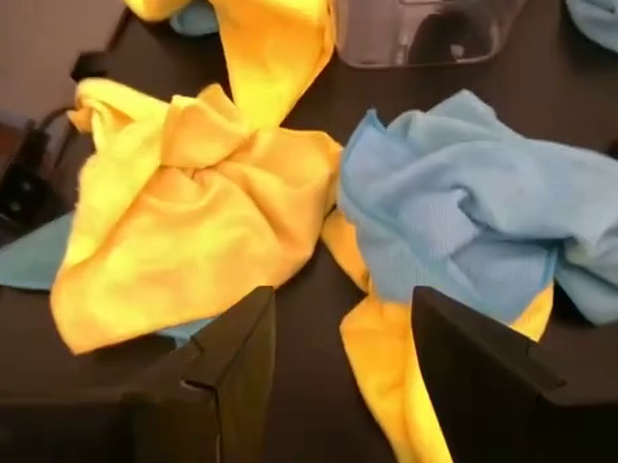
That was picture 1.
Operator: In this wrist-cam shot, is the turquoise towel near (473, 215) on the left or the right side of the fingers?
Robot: right
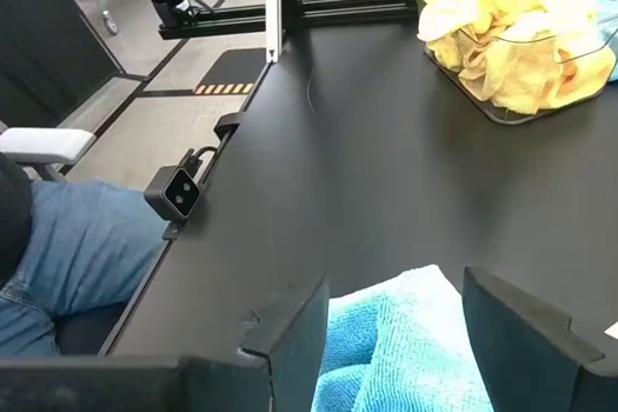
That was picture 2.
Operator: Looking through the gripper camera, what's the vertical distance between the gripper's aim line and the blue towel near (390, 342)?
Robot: down 5.3 cm
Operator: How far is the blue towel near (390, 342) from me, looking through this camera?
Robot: 16.3 cm
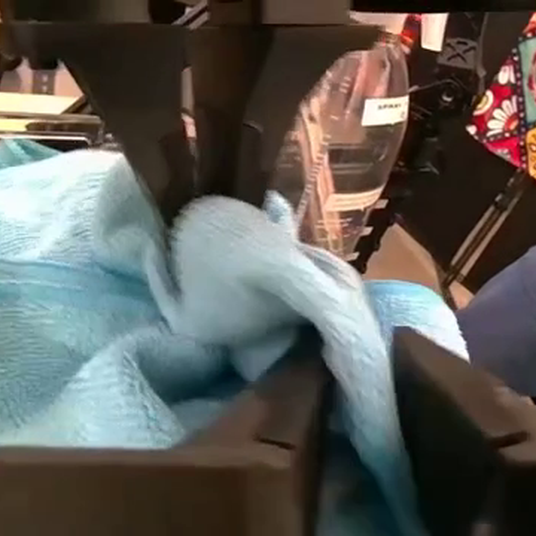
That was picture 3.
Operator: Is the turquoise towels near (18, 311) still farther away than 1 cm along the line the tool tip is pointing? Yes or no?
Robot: yes
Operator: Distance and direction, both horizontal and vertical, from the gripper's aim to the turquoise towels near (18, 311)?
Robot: left 9.3 cm / up 0.0 cm
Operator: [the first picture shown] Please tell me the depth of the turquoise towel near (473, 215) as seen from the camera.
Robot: 25.4 cm
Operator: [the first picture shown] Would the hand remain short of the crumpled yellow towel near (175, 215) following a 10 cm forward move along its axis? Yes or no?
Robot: yes
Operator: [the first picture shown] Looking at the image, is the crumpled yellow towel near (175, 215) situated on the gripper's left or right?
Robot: left
